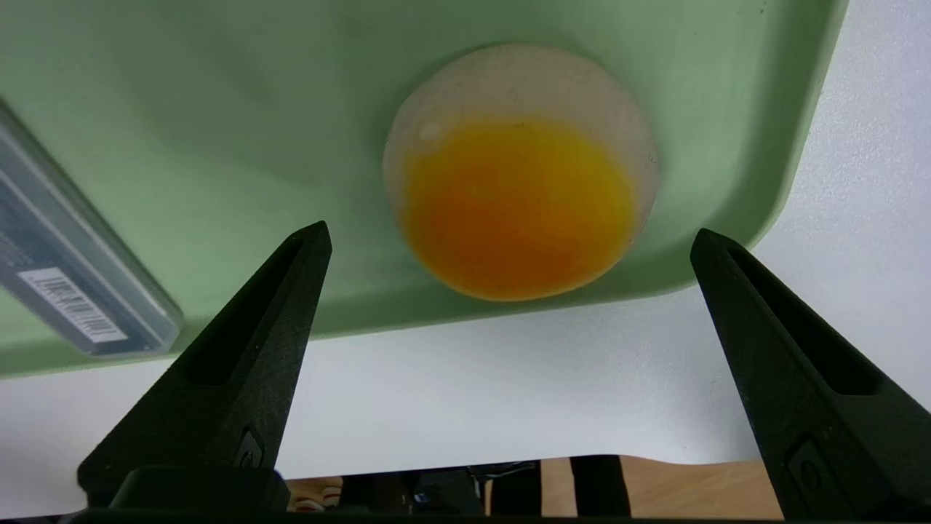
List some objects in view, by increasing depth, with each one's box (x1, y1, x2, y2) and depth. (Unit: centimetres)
1. white and orange ball: [383, 44, 659, 301]; 9.9 cm
2. green tray: [0, 0, 846, 350]; 12.7 cm
3. clear plastic box: [0, 101, 182, 357]; 13.8 cm

